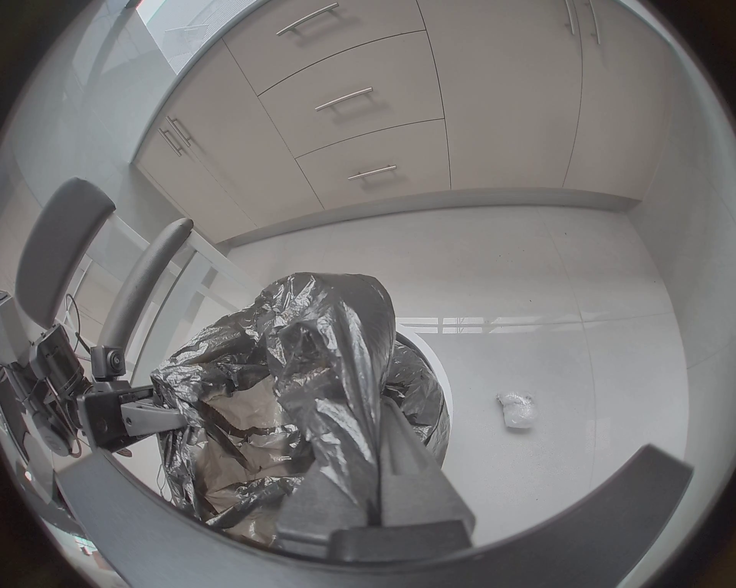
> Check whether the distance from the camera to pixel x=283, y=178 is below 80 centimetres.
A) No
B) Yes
B
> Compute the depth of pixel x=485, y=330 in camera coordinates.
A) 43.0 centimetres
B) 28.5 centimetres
A
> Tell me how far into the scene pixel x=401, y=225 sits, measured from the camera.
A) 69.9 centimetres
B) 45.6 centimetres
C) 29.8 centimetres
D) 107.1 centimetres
A
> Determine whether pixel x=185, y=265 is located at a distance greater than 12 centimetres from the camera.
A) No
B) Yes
B
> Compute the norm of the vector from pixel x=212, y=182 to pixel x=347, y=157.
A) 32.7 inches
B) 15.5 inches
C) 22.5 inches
C
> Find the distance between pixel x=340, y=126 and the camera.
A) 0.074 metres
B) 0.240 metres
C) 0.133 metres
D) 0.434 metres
D
